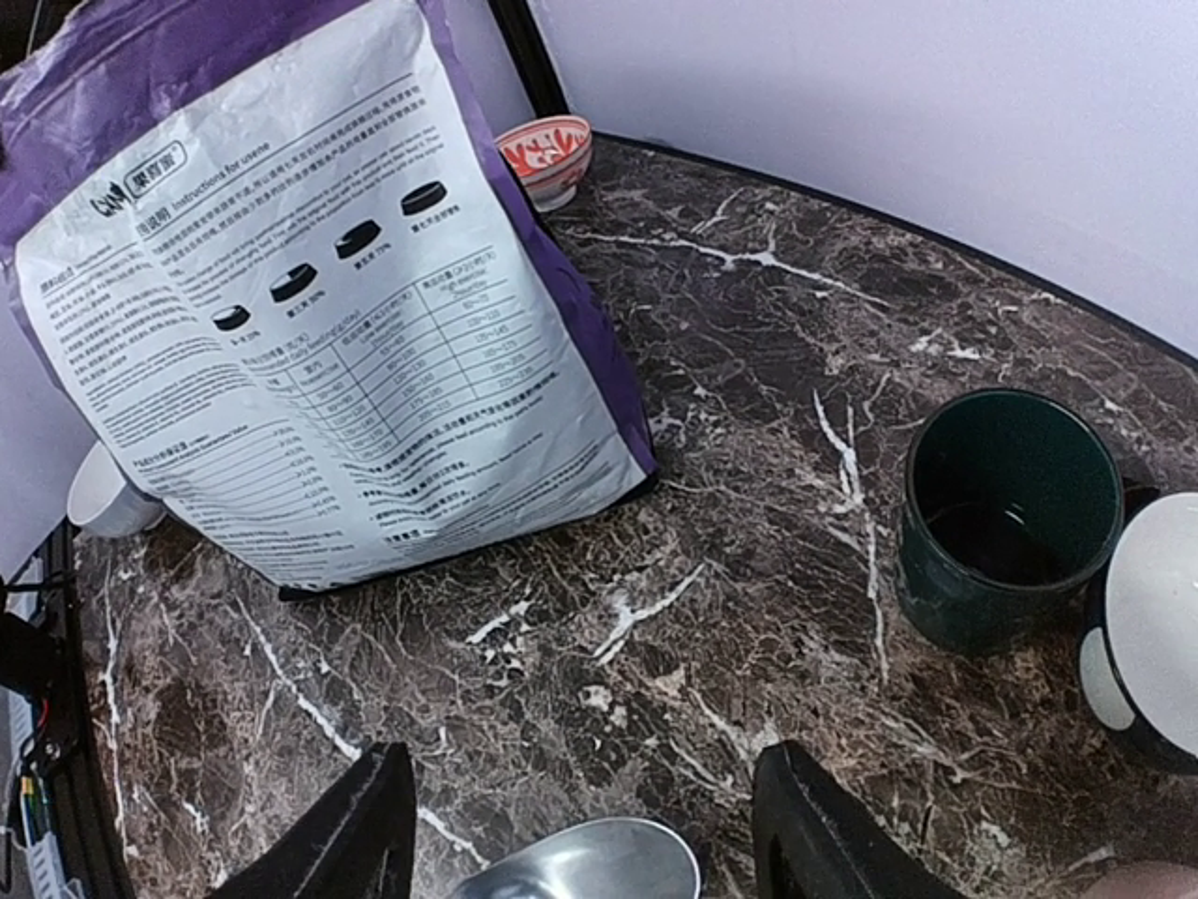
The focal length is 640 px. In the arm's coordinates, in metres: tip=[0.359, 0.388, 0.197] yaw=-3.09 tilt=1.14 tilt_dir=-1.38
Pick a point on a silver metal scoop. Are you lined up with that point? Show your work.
Silver metal scoop: at (609, 856)
Going straight down, the gripper lands at: (712, 841)
Offset right in the picture ≈ -0.030 m
Offset up in the picture ≈ -0.006 m
Picture right, in the arm's axes = (cos(yaw), sin(yaw)) = (cos(-3.09), sin(-3.09)) = (-0.999, -0.052)
Picture up, in the arm's axes = (-sin(yaw), cos(yaw)) = (0.052, -0.999)
Move = offset right * picture right + offset up * picture up = -0.030 * (-0.999, -0.052) + (-0.006) * (0.052, -0.999) = (0.030, 0.008) m
Target = tip + move = (0.359, 0.388) + (0.030, 0.008) = (0.389, 0.396) m
Length of the move = sqrt(0.030^2 + 0.008^2) = 0.031 m
Lined up (within 0.02 m)? 0.031 >= 0.02, so no
